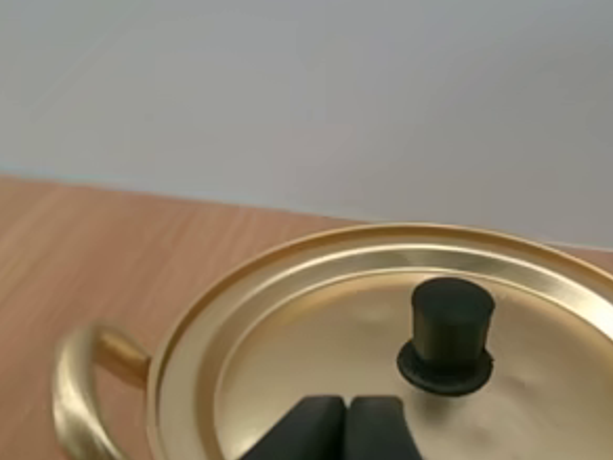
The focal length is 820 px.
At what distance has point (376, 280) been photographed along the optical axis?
0.898 feet

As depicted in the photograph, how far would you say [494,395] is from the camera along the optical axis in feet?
0.735

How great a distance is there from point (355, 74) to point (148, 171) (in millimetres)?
127

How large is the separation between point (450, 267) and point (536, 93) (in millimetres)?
145

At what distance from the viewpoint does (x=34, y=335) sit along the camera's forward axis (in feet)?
1.159

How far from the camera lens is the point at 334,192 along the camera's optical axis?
0.440 m

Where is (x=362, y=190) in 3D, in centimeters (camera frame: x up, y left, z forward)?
(2.1, -3.0, 43.6)

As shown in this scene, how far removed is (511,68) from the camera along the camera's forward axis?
385mm

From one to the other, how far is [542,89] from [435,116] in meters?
0.055

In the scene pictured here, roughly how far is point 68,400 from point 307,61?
0.834ft

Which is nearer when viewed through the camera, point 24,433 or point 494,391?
point 494,391

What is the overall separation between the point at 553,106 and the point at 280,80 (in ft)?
0.445

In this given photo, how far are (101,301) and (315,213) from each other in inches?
4.94

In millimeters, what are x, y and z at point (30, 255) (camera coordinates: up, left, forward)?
(-11, 126, 402)

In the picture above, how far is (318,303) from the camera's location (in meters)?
0.262

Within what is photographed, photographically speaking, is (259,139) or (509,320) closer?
(509,320)

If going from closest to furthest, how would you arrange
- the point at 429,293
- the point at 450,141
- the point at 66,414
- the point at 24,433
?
the point at 66,414
the point at 429,293
the point at 24,433
the point at 450,141

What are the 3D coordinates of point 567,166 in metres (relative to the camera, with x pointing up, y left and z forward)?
(0.033, -0.134, 0.407)

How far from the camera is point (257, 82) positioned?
41.5 cm

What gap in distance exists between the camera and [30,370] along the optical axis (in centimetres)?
33.4

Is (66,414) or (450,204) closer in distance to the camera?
(66,414)

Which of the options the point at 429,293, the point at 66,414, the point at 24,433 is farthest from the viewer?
the point at 24,433

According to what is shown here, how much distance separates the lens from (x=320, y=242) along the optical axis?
0.908ft
